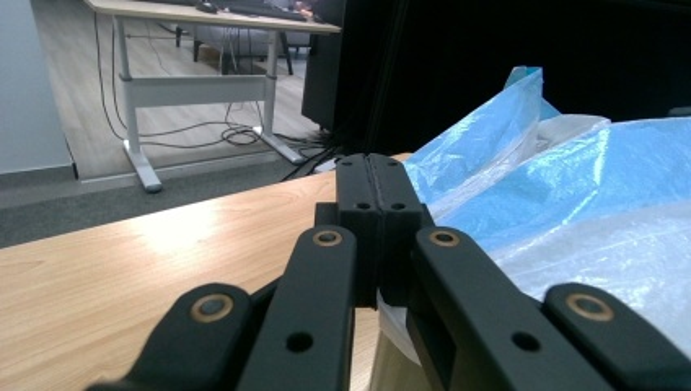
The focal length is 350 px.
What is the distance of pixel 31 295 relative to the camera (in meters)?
0.321

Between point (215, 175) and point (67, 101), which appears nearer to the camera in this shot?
point (215, 175)

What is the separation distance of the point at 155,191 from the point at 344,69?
3.466 ft

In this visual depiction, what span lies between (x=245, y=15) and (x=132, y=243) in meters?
1.364

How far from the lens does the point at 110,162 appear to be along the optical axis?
1.660 metres

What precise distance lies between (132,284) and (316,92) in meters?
1.888

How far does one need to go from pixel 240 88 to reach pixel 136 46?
244.5 centimetres

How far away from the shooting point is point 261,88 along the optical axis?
2.019 m

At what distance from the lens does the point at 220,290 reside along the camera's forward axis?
0.205 ft

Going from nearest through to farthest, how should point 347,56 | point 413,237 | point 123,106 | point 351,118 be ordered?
1. point 413,237
2. point 347,56
3. point 351,118
4. point 123,106

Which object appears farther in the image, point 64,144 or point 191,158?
point 191,158

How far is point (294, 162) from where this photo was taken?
198.4 cm

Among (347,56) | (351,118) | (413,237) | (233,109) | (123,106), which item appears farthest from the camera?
(233,109)

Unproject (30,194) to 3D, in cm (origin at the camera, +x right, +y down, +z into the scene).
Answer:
(-122.4, 0.0, 136.5)

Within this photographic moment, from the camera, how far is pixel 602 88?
42.24 inches

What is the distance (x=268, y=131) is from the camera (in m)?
2.152

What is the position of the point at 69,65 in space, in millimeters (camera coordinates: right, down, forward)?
(-2116, -993, 2694)

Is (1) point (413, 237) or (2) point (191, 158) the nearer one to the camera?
(1) point (413, 237)

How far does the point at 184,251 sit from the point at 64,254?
0.118 m

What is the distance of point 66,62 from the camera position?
9.020ft

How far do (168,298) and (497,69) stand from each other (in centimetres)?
136.9

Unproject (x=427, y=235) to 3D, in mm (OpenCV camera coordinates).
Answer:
(19, 9, 79)

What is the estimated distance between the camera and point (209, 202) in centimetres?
49.0
